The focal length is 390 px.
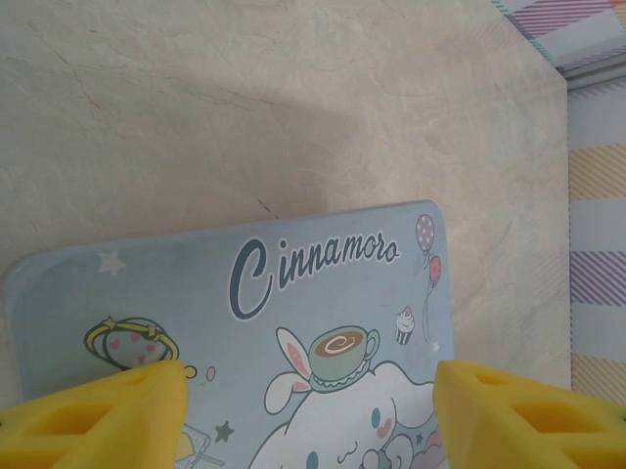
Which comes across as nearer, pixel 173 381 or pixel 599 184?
pixel 173 381

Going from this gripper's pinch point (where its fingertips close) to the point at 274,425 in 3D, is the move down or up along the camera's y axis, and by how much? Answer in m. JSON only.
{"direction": "down", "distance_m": 0.024}

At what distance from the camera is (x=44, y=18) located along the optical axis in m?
0.144

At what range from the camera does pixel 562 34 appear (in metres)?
0.534

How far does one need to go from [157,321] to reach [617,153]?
2.527 feet

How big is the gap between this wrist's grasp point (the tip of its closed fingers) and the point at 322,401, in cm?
4.6

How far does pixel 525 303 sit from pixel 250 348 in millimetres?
461

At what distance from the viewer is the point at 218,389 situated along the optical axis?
0.349 ft

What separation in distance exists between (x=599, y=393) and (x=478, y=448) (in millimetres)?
728

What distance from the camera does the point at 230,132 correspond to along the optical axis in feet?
0.647

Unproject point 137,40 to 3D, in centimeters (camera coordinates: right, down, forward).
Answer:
(-7.5, -8.6, 16.7)

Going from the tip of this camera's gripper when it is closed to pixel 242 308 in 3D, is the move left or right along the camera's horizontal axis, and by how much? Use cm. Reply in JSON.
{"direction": "left", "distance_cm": 2.0}

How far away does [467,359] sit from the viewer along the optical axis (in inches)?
14.31

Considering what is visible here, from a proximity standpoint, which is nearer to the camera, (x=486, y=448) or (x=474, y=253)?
(x=486, y=448)

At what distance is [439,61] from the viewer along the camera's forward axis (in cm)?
34.3

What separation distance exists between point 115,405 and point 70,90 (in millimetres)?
133

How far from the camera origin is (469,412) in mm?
75

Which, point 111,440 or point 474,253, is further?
point 474,253

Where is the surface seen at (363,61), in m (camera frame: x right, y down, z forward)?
(0.040, -0.124, 0.271)

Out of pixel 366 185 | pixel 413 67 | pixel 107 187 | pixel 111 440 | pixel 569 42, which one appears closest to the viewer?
pixel 111 440

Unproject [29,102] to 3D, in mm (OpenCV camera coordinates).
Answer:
(-103, -49, 140)

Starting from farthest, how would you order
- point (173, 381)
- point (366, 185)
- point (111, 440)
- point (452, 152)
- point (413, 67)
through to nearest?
point (452, 152)
point (413, 67)
point (366, 185)
point (173, 381)
point (111, 440)

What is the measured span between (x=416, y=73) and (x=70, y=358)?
0.318 m

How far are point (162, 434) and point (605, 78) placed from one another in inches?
31.28

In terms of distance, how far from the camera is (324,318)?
13.4 centimetres

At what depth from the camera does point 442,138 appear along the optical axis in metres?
0.344

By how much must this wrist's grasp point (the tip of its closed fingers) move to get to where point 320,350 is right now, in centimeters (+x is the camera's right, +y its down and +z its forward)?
(0.4, 0.4, 4.0)
